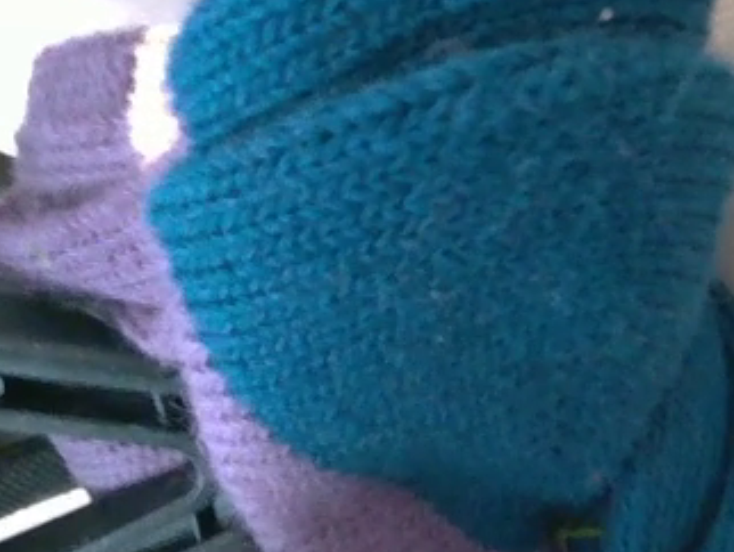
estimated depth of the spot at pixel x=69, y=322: 9 cm
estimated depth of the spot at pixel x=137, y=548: 10 cm
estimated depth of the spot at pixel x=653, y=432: 7 cm
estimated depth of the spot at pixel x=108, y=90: 8 cm
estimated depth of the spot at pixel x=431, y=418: 6 cm
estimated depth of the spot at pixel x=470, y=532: 7 cm
